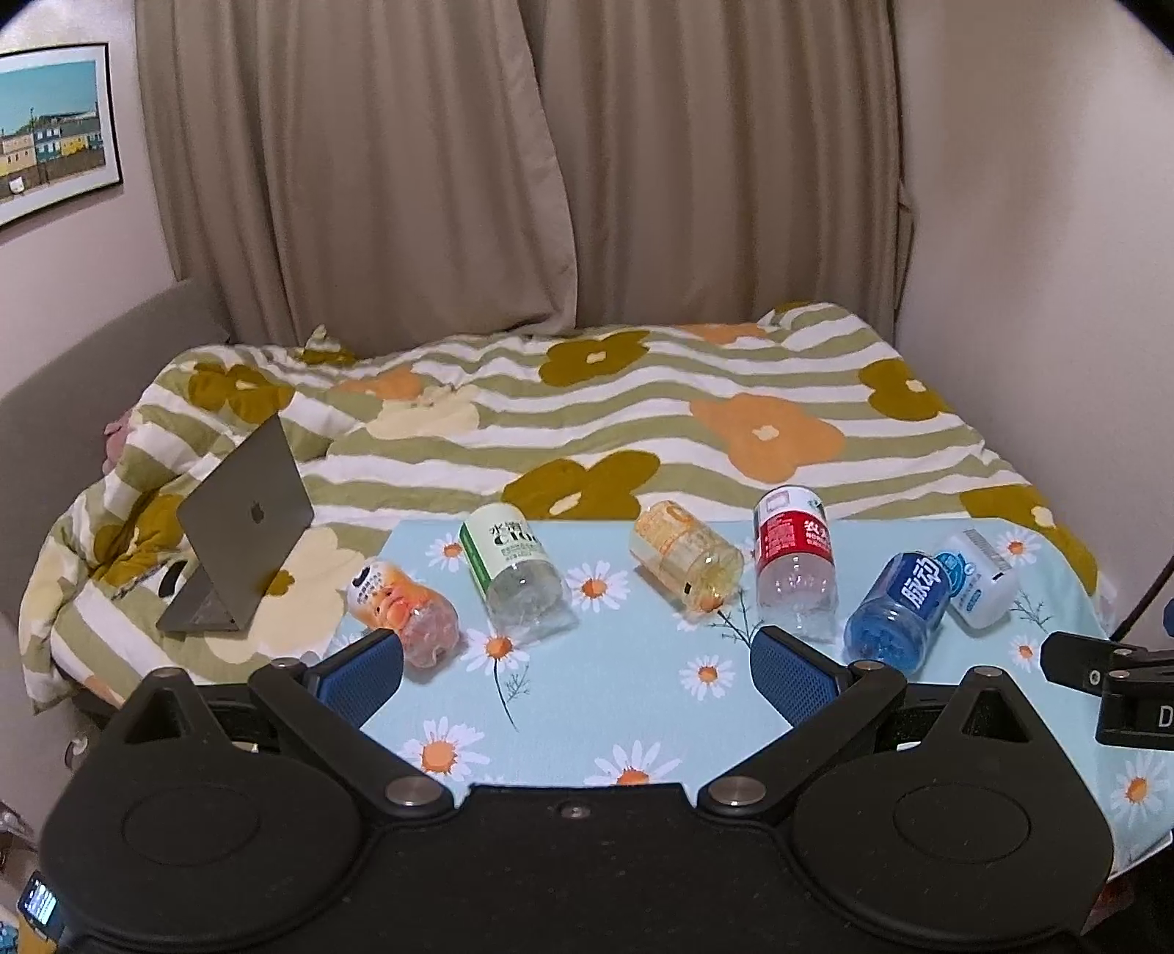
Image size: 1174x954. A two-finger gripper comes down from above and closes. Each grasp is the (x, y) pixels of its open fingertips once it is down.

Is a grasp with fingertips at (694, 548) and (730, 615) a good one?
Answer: No

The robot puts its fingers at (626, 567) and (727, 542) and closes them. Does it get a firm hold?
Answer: Yes

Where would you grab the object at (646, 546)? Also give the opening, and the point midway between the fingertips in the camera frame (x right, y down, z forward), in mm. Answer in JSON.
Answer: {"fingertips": [[671, 601], [748, 560]], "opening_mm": 77, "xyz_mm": [105, 56, 413]}

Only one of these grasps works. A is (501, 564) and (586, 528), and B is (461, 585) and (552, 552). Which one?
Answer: B

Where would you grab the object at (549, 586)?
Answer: [[463, 587], [549, 544]]

